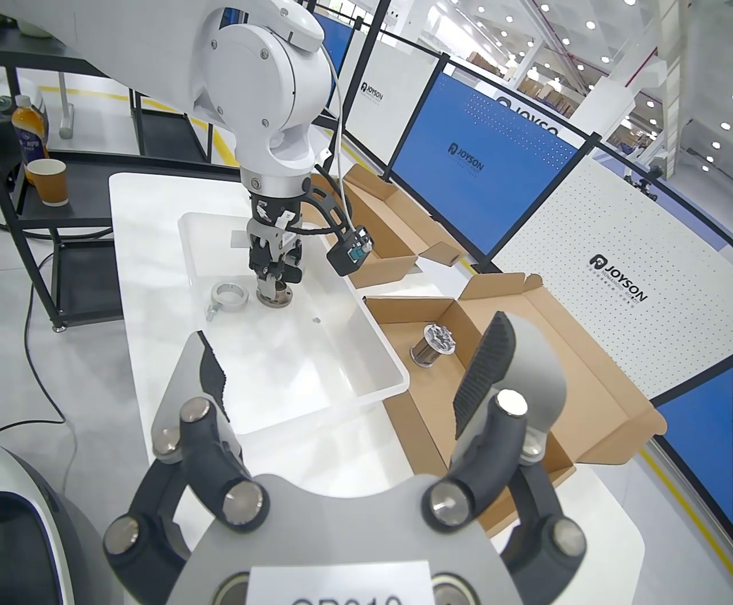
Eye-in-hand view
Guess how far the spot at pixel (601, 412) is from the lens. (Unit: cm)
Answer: Approximately 43cm
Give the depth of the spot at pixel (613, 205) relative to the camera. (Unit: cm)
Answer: Approximately 158cm
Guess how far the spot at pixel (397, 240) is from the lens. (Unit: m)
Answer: Approximately 0.63m
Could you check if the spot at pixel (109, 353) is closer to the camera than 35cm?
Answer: Nope
